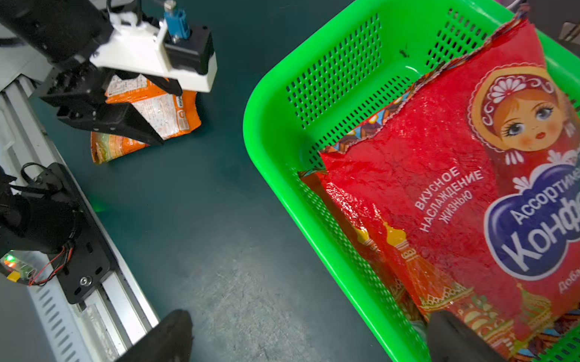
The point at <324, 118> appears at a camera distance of 333 mm.
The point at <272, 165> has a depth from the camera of 238 mm.
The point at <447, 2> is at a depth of 260 mm.
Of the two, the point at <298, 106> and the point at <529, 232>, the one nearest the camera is the point at <529, 232>.
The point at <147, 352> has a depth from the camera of 74 mm.
